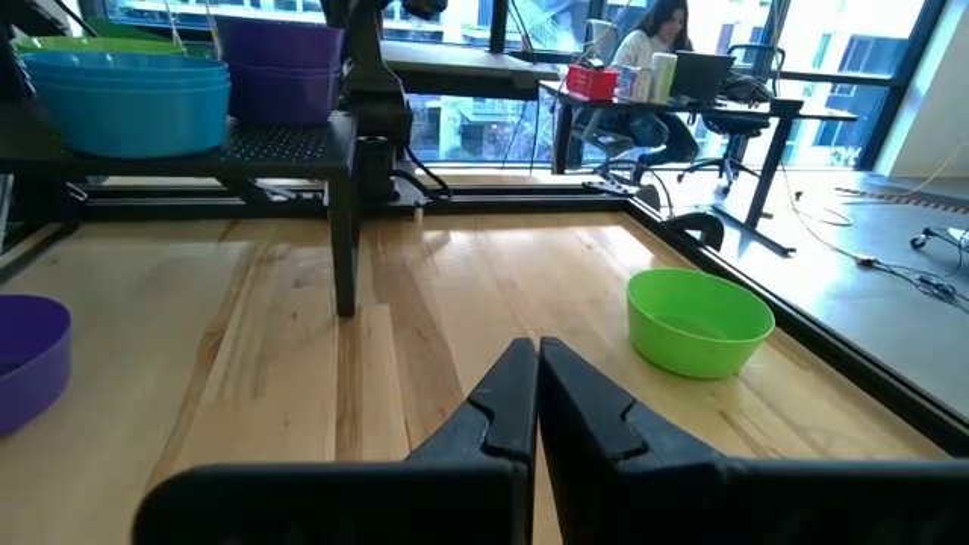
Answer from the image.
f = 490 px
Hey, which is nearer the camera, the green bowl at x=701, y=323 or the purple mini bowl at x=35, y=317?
purple mini bowl
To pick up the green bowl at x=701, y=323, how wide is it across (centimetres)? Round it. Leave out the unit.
10
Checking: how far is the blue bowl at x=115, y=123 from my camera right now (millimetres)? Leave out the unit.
309
